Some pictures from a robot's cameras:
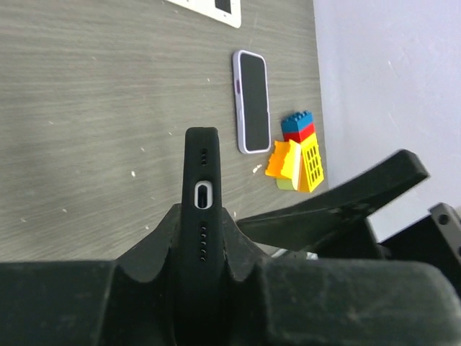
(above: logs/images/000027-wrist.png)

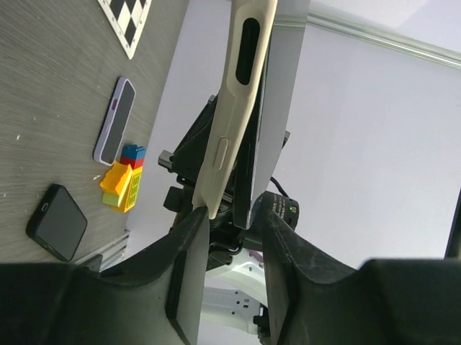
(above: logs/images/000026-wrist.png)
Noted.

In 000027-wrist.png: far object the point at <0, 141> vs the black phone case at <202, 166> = point at <0, 141>
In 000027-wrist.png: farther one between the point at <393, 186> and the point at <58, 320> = point at <393, 186>
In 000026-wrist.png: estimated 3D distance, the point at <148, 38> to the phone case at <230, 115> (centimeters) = 60.1
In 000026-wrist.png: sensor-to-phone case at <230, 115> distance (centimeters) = 10.5
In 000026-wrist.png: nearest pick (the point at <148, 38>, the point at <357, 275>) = point at <357, 275>
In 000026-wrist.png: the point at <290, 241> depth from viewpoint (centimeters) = 9.5
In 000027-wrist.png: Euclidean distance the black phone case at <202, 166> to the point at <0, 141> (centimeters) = 21.2
